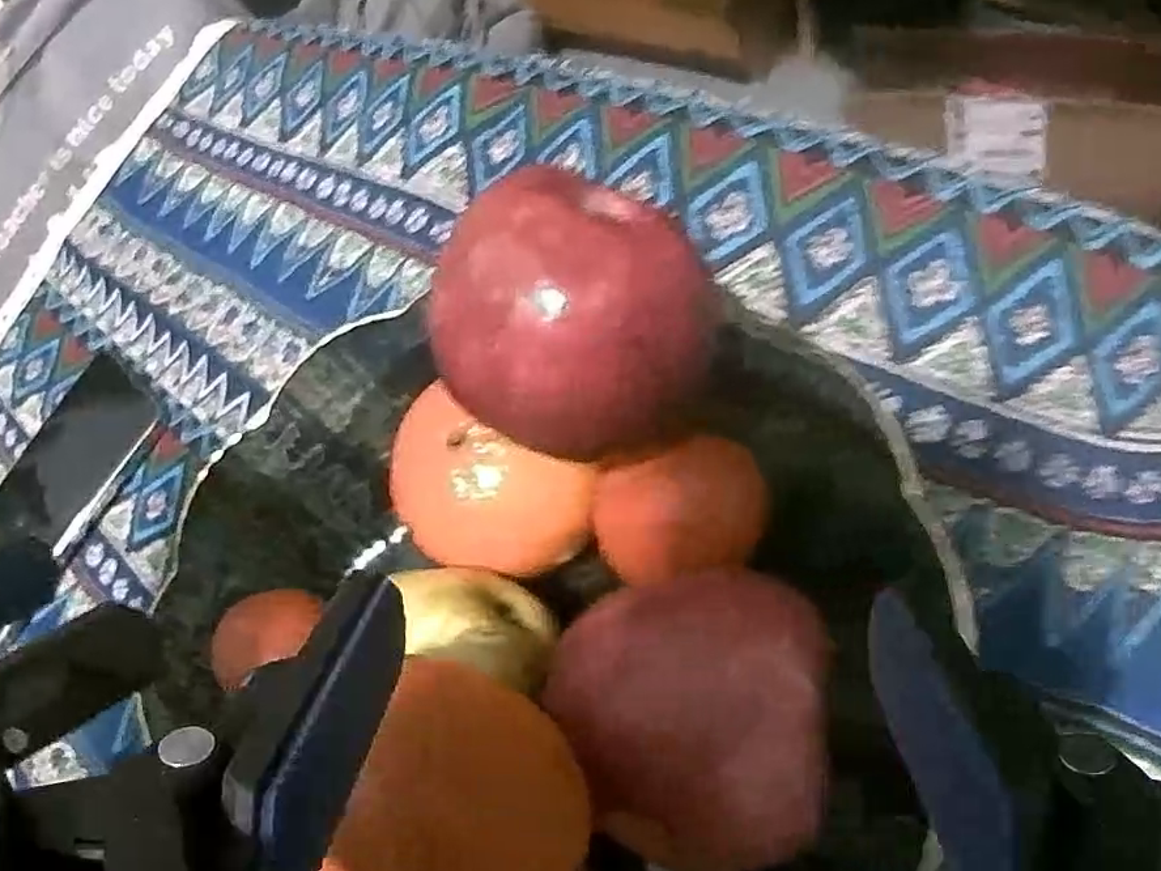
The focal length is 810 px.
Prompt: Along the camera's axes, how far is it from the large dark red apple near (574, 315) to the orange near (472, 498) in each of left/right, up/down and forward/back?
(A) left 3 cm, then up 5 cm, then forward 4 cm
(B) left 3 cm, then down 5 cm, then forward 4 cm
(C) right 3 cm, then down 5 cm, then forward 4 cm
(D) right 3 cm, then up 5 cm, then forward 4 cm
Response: (B)

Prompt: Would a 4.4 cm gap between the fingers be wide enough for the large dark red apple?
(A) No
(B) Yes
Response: (A)

